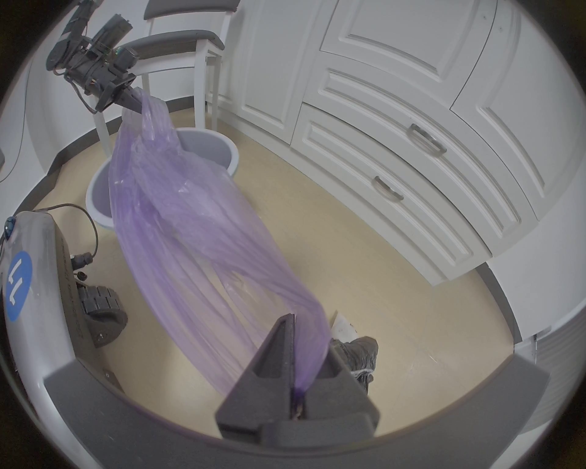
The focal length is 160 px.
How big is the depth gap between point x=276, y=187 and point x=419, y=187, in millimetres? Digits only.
188
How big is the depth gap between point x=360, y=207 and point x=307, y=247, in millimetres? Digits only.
103
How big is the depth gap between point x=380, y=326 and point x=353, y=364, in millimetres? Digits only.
186
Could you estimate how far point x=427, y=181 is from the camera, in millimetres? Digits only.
338
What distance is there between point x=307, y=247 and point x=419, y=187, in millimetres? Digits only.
368
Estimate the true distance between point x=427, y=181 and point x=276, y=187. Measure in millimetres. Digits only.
477
